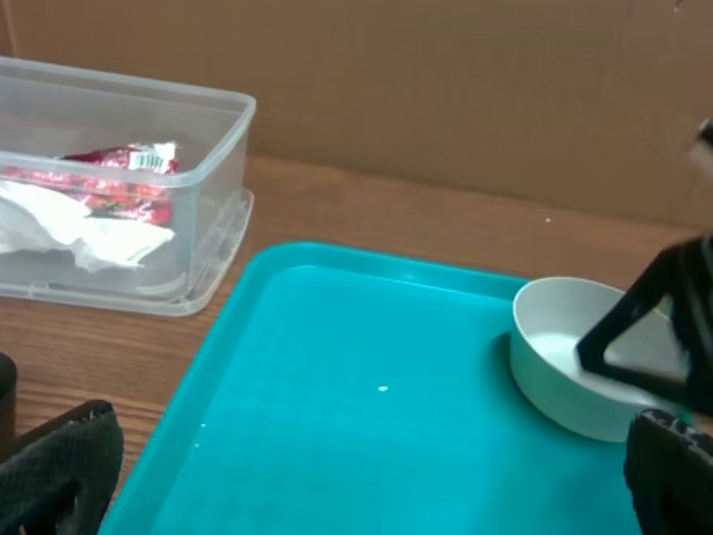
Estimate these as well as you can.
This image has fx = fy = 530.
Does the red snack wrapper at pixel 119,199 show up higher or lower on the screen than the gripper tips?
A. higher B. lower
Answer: A. higher
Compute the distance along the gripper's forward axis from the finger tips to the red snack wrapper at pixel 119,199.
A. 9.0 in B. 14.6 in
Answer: A. 9.0 in
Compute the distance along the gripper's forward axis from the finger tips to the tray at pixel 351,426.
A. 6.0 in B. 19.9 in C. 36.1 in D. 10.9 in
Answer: A. 6.0 in
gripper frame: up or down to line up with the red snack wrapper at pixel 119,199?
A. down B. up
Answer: A. down
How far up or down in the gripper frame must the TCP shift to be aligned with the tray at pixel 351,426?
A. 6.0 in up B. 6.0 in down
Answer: B. 6.0 in down
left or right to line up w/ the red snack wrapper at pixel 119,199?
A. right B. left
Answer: B. left
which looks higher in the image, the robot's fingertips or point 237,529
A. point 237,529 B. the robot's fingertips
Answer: B. the robot's fingertips
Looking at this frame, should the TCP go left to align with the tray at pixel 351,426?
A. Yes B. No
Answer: A. Yes
